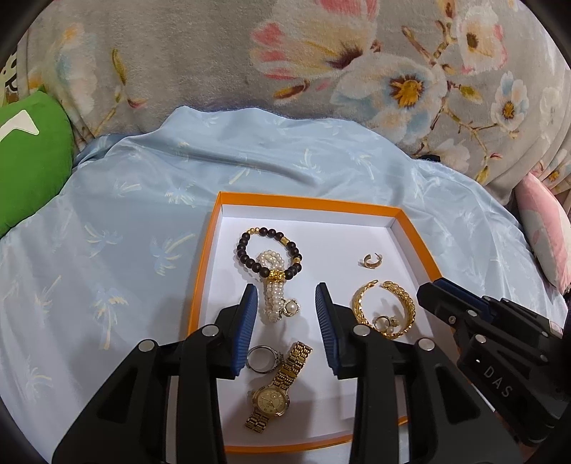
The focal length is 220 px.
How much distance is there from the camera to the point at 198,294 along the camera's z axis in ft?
0.432

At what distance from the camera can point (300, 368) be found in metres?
0.122

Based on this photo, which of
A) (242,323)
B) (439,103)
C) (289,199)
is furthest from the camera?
(439,103)

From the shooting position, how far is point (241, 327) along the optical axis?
82 millimetres

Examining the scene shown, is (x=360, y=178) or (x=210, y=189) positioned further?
(x=360, y=178)

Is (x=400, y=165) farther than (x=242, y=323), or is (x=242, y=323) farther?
(x=400, y=165)

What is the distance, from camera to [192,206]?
230 millimetres

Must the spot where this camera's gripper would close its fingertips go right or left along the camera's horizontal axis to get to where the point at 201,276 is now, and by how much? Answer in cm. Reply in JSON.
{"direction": "left", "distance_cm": 5.8}

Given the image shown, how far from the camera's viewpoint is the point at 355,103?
1.009ft

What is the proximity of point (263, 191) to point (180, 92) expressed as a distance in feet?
0.717

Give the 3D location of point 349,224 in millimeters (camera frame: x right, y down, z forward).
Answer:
(72, -9, 240)

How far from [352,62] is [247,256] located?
12.28 inches

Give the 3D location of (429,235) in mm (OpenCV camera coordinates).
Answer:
(187, 4, 242)

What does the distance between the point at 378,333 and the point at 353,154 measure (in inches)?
10.86

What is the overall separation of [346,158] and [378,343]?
26.9 centimetres

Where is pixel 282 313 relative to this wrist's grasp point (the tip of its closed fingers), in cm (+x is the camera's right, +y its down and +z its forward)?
(-0.2, 2.6, 2.5)

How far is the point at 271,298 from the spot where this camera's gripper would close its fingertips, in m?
0.032

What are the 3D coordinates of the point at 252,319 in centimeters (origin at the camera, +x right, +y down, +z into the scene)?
(-1.6, 4.2, 9.9)

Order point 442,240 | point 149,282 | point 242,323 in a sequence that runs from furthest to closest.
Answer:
point 442,240 → point 149,282 → point 242,323

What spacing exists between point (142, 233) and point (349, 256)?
207 mm

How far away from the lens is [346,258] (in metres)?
0.205

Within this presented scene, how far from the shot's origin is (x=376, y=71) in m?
0.254

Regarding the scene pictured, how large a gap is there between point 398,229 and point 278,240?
0.142 meters

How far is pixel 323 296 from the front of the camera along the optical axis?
0.104 metres

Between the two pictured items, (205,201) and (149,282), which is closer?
(149,282)

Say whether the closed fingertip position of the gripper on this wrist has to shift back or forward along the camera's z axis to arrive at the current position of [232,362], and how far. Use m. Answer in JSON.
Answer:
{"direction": "back", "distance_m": 0.065}

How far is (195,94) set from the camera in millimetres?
275
